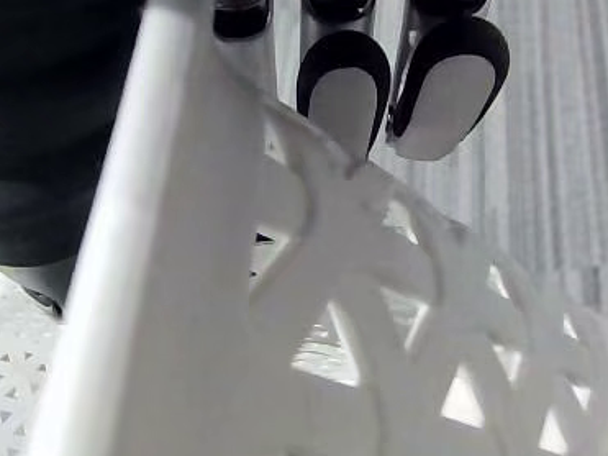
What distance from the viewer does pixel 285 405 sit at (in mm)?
57

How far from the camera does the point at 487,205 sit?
720 mm

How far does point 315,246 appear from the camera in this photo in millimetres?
67

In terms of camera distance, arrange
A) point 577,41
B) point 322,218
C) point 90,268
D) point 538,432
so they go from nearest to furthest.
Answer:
point 90,268 < point 322,218 < point 538,432 < point 577,41

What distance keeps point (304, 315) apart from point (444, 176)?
75.7 centimetres

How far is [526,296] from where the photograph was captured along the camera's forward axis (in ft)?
0.35

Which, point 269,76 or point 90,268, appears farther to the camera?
point 269,76

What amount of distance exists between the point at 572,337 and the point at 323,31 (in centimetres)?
8.7

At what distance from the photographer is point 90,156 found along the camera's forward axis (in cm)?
6.0

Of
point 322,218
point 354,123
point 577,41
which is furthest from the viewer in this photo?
point 577,41

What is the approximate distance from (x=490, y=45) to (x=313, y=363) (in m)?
0.08

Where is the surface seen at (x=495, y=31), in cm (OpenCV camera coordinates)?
(4.0, -4.1, 10.8)

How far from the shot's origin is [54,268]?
7.8 cm

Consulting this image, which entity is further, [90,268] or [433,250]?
[433,250]

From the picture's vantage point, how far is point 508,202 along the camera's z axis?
69.9cm

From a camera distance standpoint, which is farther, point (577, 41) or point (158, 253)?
point (577, 41)

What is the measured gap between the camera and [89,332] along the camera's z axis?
0.04m

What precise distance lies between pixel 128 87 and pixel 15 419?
23.0 cm

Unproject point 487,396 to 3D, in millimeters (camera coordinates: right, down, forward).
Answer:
(30, 28, 86)

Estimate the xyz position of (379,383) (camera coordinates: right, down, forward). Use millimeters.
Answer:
(10, 21, 68)

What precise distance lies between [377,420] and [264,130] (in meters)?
0.04

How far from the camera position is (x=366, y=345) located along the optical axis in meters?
0.07

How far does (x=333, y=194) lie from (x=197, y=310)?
3.0 cm
